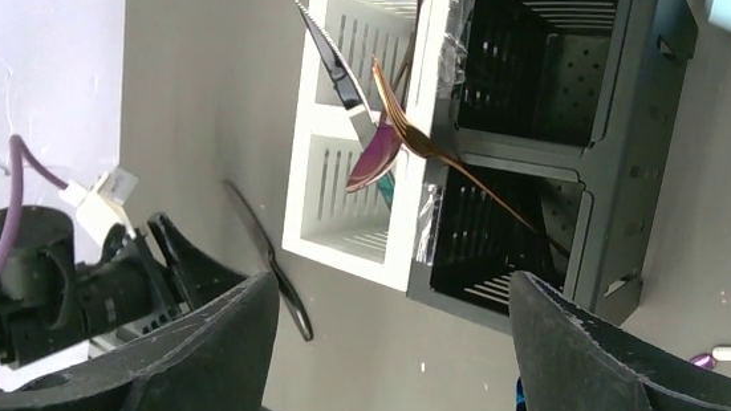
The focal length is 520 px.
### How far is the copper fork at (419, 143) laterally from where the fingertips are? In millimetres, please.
Right by 11 millimeters.

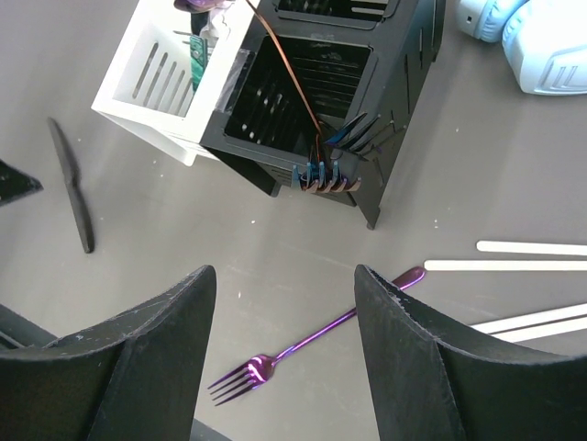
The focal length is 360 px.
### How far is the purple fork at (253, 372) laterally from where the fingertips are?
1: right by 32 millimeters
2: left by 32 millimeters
2

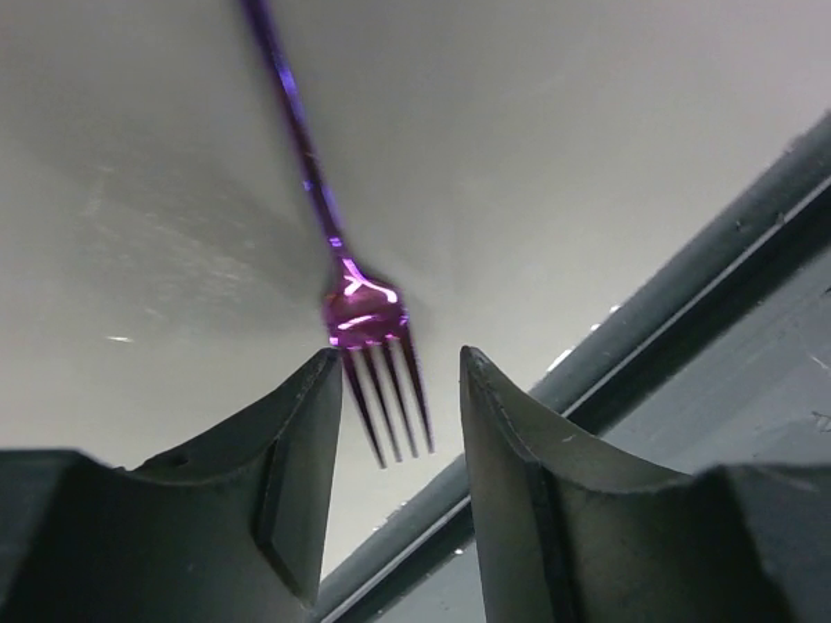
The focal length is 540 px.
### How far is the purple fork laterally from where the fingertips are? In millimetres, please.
Left by 10 millimeters.

